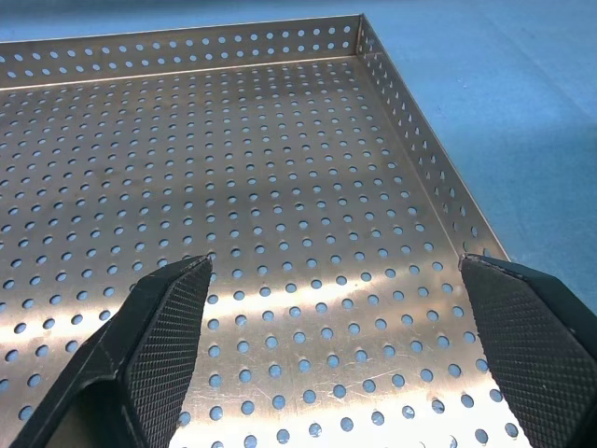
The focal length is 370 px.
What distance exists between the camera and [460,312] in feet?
0.698

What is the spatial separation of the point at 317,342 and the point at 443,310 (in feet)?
0.249

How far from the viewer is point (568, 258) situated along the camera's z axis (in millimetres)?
236

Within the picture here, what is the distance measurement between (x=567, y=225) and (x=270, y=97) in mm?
255

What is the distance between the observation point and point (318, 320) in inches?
8.27

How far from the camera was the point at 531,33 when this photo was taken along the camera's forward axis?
41.1 centimetres

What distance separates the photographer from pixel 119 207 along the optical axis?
26.6 cm

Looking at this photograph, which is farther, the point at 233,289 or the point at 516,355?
the point at 233,289

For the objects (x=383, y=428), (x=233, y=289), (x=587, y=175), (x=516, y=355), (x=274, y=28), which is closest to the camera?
(x=516, y=355)

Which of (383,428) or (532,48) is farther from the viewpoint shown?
(532,48)

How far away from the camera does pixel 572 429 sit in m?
0.063

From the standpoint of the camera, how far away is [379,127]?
0.311 m

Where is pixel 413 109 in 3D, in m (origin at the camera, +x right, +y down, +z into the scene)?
(0.089, -0.084, 0.270)

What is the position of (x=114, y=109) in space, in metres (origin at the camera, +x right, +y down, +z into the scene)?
(-0.163, -0.105, 0.337)

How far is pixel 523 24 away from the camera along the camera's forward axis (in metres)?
0.424

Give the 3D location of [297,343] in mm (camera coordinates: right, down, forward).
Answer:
(3, 65, 202)

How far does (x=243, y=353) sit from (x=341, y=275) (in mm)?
74

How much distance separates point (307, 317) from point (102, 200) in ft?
0.585

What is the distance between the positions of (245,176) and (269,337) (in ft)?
0.414

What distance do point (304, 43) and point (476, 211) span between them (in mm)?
245

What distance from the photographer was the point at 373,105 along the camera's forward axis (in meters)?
0.329

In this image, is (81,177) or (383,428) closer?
(383,428)

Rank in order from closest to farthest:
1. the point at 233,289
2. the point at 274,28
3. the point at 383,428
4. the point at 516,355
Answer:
the point at 516,355
the point at 383,428
the point at 233,289
the point at 274,28
